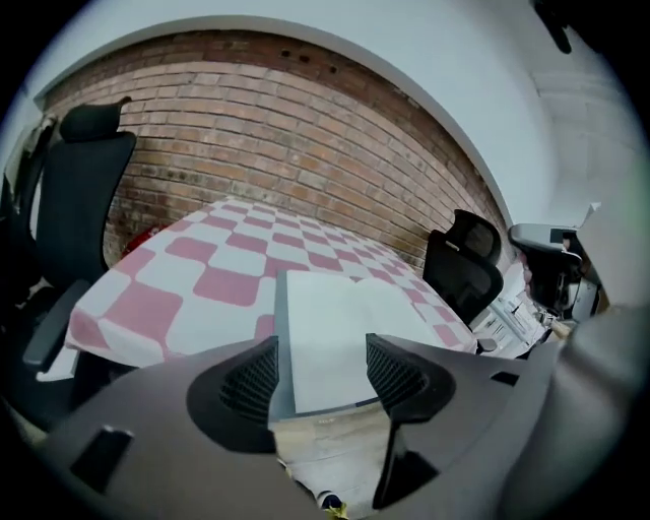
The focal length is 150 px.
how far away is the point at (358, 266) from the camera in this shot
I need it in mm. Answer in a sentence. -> From where the picture was taken, the point at (358, 266) is about 407 mm away.
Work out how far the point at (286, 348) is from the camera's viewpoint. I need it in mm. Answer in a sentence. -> The distance from the camera to the point at (286, 348) is 146 mm.
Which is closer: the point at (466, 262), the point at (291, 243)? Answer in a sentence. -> Of the point at (466, 262) and the point at (291, 243), the camera is closer to the point at (291, 243).
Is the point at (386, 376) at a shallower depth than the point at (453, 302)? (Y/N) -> Y.
